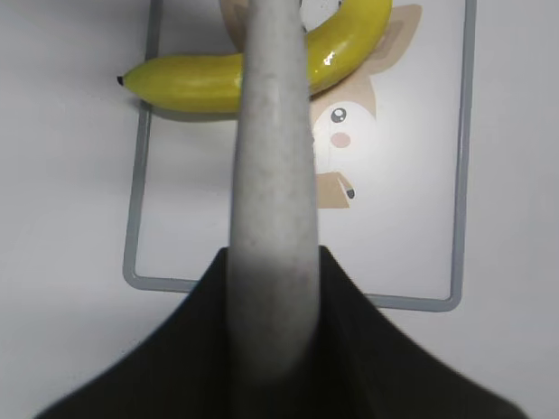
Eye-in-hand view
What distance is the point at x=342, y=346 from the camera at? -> 3 in.
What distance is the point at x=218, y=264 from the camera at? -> 4 in.
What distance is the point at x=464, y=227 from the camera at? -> 12 in.
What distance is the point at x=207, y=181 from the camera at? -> 11 in.
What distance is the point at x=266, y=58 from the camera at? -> 4 in.
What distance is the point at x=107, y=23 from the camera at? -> 12 in.
